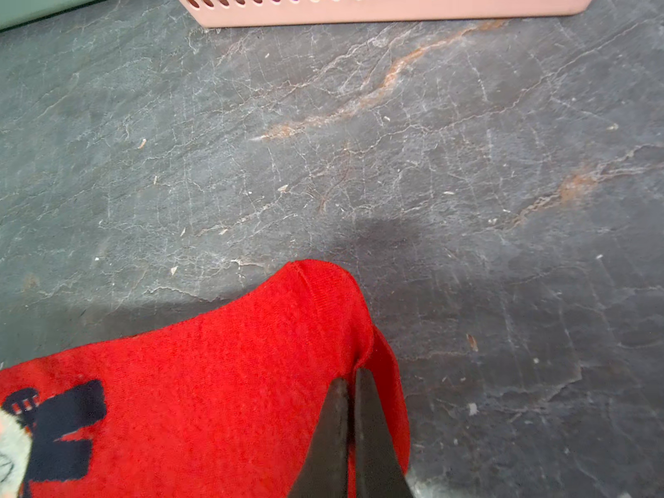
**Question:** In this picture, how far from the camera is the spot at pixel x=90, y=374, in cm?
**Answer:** approximately 16.9 cm

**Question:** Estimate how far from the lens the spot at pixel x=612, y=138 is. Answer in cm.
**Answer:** approximately 12.1 cm

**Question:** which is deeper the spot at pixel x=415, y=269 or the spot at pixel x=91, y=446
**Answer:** the spot at pixel x=91, y=446

